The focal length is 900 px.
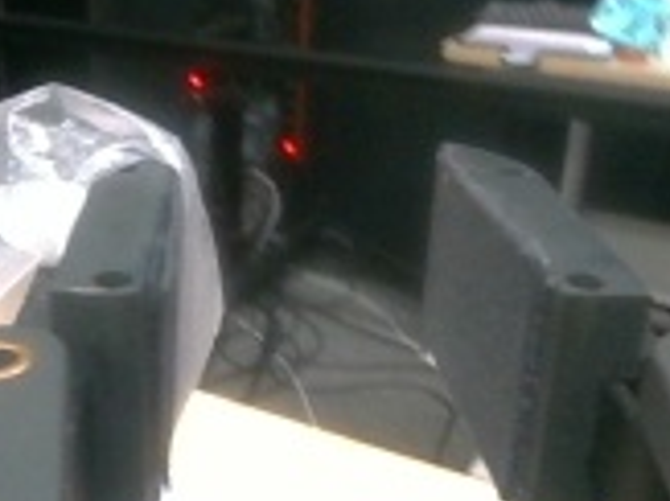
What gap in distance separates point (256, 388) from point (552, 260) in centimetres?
171.9

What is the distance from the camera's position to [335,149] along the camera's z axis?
6.777 ft

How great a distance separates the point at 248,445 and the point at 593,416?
0.454m

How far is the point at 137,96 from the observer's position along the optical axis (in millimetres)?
1556

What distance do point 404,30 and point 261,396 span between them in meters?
0.870

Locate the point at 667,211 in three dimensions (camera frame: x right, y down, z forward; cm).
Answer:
(68.0, -8.4, 192.8)

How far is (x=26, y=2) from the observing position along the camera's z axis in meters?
1.428

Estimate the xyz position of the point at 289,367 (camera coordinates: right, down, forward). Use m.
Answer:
(-0.098, 0.237, 1.846)

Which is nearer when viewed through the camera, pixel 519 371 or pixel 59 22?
pixel 519 371

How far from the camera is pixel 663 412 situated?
0.070 metres

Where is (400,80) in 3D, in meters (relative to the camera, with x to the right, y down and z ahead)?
(0.076, -0.206, 1.080)

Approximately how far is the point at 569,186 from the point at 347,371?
1.883ft

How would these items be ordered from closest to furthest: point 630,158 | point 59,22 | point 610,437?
point 610,437 → point 59,22 → point 630,158

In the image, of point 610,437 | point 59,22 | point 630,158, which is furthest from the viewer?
point 630,158

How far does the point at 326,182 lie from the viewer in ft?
6.930

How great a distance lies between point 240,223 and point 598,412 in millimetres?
1914

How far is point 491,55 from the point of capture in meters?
1.193

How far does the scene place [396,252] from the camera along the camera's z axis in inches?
78.85

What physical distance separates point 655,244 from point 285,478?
1.289 m

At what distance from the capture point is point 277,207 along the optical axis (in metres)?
2.028

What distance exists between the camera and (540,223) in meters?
0.087

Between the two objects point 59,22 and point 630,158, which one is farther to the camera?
point 630,158
